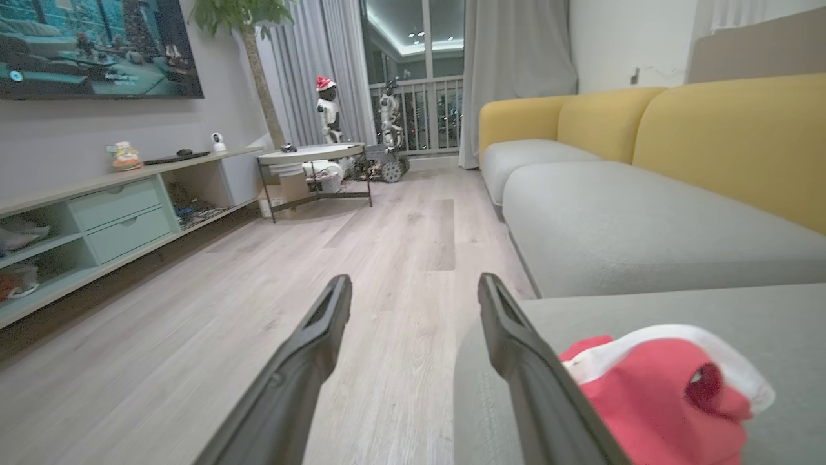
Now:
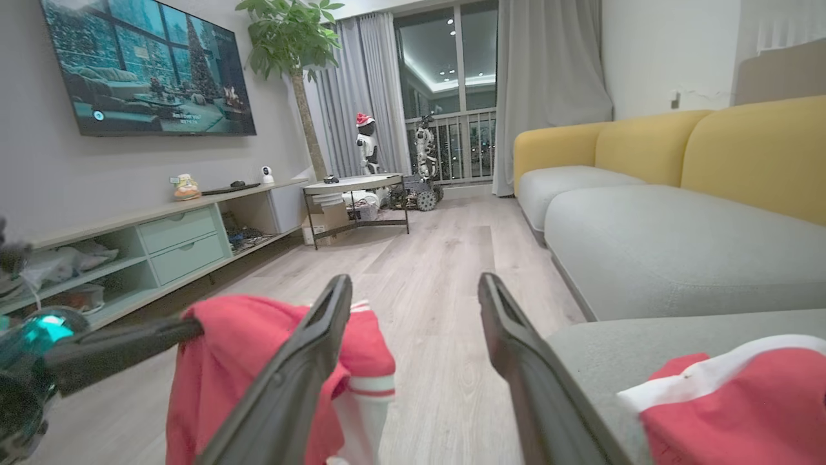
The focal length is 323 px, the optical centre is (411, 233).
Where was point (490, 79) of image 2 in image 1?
[459, 44]
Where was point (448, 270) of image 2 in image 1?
[408, 243]
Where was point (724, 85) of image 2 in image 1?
[679, 62]
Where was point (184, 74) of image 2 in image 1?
[116, 29]
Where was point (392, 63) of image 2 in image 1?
[354, 22]
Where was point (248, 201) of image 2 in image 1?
[197, 171]
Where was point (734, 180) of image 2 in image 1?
[678, 158]
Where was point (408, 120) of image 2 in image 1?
[372, 85]
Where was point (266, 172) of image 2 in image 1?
[216, 139]
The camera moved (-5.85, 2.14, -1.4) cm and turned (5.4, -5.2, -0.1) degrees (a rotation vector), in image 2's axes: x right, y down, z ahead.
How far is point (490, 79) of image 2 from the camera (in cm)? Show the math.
In image 1: (459, 44)
Lens distortion: small
With the camera's turn undone = (459, 44) rotated by (-5.4, 5.2, 0.1) degrees = (487, 80)
Shift in x = 487 - 490 = -3 px, too small to triangulate
Depth by eye ≈ 368.4 cm
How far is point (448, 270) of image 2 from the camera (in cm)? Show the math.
In image 1: (408, 243)
Lens distortion: small
With the camera's turn undone = (408, 243) rotated by (-5.4, 5.2, 0.1) degrees = (437, 274)
Shift in x = 437 - 448 = -11 px
Pixels from centre = 437 - 411 = 26 px
Depth = (focal length × move right - pixels from centre × move ahead) / shift = (323 × (-5.85) - 26 × (-1.4)) / (-11) = (-1889.55 - (-36.4)) / (-11) = -1853.15 / (-11) = 168.5 cm
